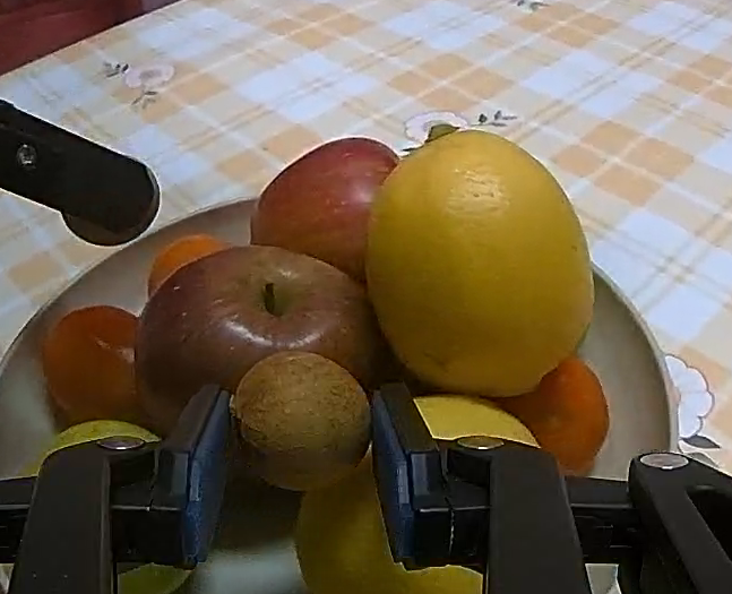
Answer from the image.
How far does pixel (563,276) lie from the point of view of this shot? [cm] The camera depth at pixel (563,276) is 18.9 cm.
How far does pixel (543,537) lie from the point of view of this shot? [cm] Pixel (543,537) lies at roughly 7.9 cm from the camera.
How far does pixel (398,131) lie from the point of view of this shot? [cm] In camera coordinates, pixel (398,131) has a depth of 38.5 cm.
depth from camera for pixel (244,132)
[cm] In this image, the depth of pixel (244,132) is roughly 39.1 cm.
